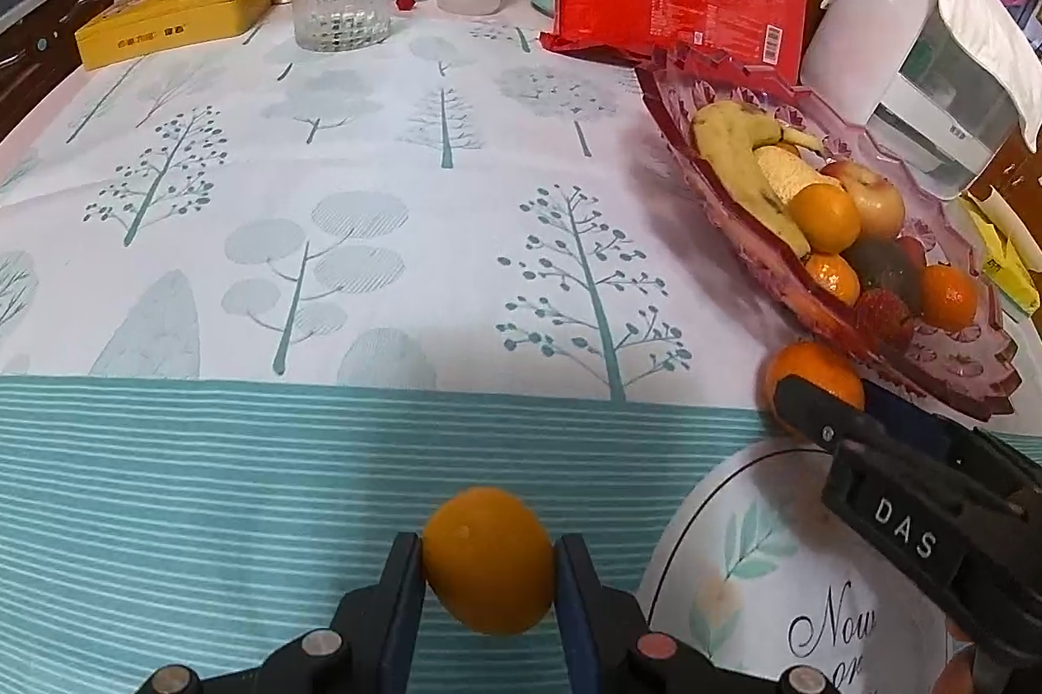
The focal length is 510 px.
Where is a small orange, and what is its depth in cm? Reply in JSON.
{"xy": [488, 561], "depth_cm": 10.5}
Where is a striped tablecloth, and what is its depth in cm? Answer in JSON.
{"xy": [113, 523], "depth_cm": 14.1}
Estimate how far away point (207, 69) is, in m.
0.275
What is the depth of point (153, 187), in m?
0.211
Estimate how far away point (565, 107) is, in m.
0.285
